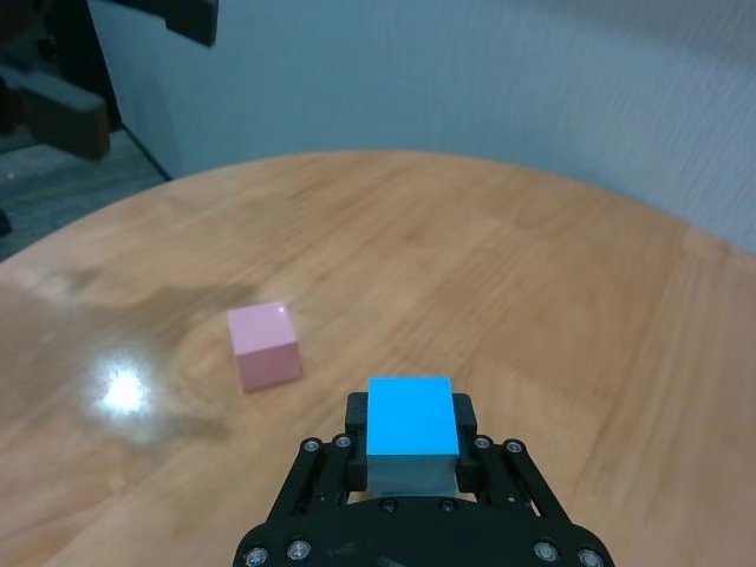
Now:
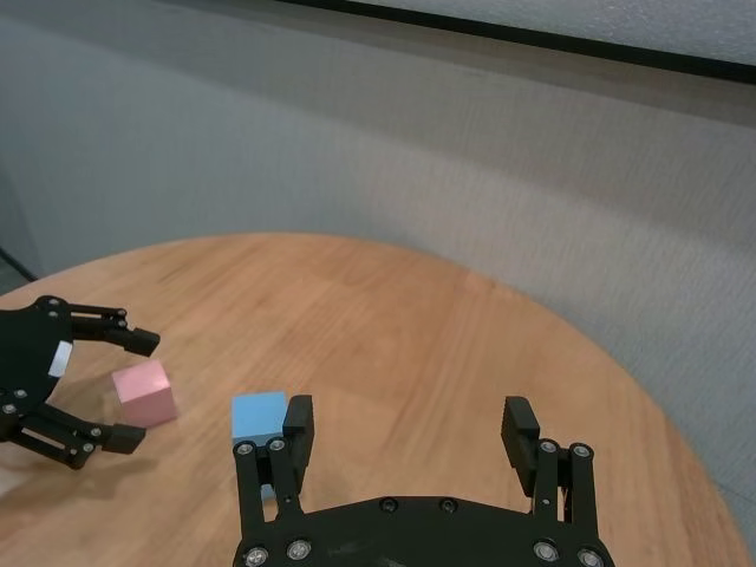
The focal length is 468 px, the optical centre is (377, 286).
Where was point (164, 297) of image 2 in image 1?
[295, 218]
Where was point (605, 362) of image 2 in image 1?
out of view
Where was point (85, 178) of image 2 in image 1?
[225, 89]
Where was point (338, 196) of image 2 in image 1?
[509, 113]
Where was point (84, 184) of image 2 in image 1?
[224, 95]
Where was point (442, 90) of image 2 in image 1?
out of view
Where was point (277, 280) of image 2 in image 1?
[430, 211]
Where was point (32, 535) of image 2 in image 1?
[120, 509]
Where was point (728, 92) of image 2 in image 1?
out of view
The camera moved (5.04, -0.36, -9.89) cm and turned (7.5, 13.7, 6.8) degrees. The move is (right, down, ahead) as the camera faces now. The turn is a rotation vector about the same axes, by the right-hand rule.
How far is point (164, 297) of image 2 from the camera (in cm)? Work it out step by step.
Match in image 1: (295, 218)
Lens distortion: small
Without the rotation = (295, 218) rotated by (-7.5, -13.7, -6.8) degrees = (169, 295)
Shift in x = 169 − 164 = 5 px, too small to triangulate
Depth ≈ 43.3 cm
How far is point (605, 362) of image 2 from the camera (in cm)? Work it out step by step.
Match in image 1: out of view, so can't triangulate
Depth ≈ 42.4 cm
